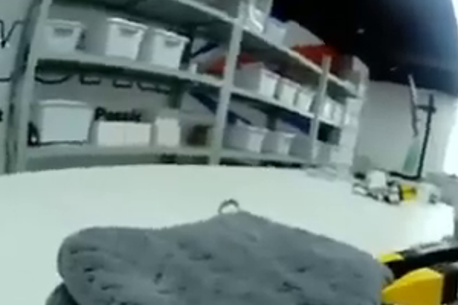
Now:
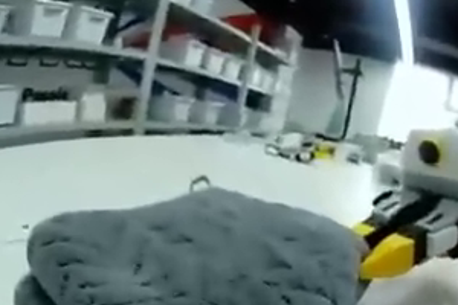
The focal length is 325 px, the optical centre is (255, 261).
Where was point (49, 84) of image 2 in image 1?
[123, 105]
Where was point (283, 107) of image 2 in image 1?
[351, 140]
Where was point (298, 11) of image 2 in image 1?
[364, 42]
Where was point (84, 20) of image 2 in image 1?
[159, 43]
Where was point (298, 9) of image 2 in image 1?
[364, 41]
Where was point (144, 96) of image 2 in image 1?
[219, 124]
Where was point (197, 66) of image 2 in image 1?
[271, 96]
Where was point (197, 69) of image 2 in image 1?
[270, 99]
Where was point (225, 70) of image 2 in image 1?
[297, 101]
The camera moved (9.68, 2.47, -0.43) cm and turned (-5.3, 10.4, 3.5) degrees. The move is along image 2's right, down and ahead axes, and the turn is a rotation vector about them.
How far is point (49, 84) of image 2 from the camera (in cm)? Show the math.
Match in image 1: (123, 105)
Lens distortion: too large to triangulate
Estimated depth ~ 194.2 cm
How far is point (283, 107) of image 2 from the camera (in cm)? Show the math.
Match in image 1: (351, 140)
Lens distortion: too large to triangulate
Estimated depth ~ 488.3 cm
